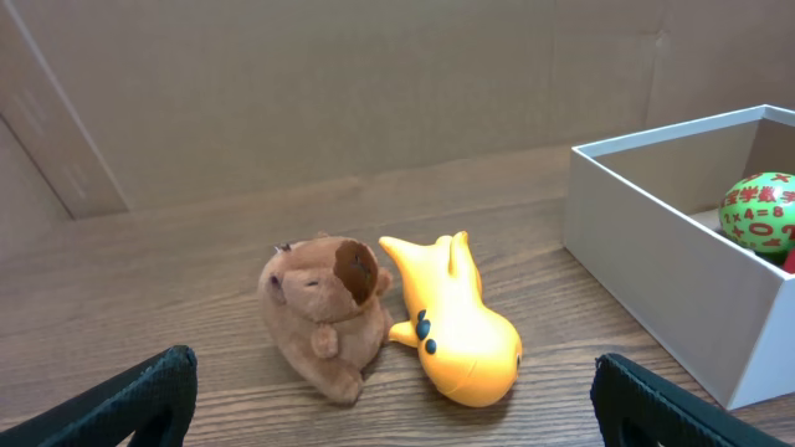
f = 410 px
Measured at the fingertips, my distance to the brown plush animal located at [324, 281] is 0.157 meters.
The yellow toy is located 0.151 meters from the end effector's fingertips.
The photo places the green numbered ball at a depth of 0.312 meters.
In the left-right direction, the green numbered ball is displaced from the claw by 0.280 meters to the right.
